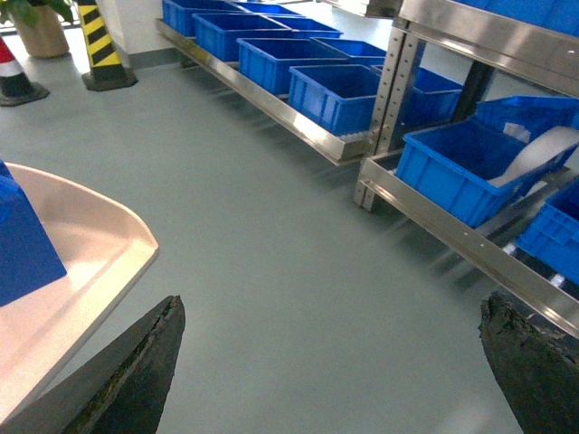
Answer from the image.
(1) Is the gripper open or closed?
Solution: It is open.
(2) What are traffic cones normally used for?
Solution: They are used to mark hazards or guide people and vehicles around an area.
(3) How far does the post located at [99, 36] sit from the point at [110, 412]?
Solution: 263.6 centimetres
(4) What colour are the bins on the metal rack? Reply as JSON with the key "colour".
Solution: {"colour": "blue"}
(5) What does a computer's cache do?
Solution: It keeps frequently used data close at hand so it can be accessed faster.
